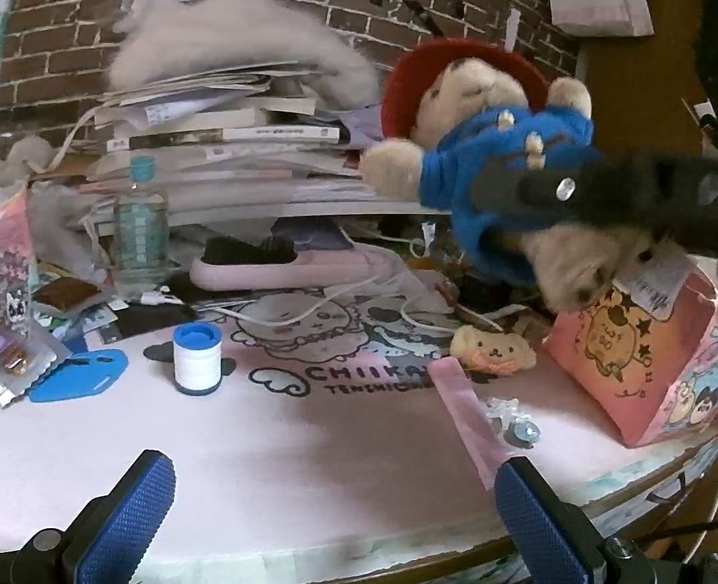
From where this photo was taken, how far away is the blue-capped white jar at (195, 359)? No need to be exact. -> about 213 millimeters
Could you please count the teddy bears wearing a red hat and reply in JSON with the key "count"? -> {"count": 1}
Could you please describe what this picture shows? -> A cluttered desk with a pale cartoon-printed mat holds a hairbrush, a bottle, a small white container and stacks of papers, while a teddy bear in a blue coat and red hat is held above it by a dark gripper.
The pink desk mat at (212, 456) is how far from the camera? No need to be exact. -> about 186 millimeters
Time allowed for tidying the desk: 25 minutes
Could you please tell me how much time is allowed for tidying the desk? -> 25 minutes
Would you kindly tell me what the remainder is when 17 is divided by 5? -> The remainder is 2.
